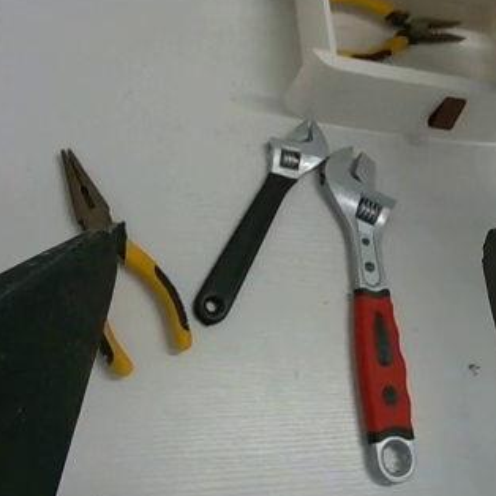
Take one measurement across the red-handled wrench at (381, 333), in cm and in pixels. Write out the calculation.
Physical span ≈ 24.7 cm
Edges: (351, 149), (406, 479)
Span in pixels = √((406 − 351)² + (479 − 149)²) = 335 px
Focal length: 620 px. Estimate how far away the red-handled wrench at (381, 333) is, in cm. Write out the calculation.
Depth = focal length × physical span / span in pixels = 620 × 24.7 / 335 = 45.7 cm
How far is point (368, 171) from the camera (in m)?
0.509
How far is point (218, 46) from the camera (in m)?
0.525
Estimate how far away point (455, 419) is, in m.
0.443
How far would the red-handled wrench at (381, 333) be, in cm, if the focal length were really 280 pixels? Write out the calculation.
Depth = focal length × physical span / span in pixels = 280 × 24.7 / 335 = 20.6 cm
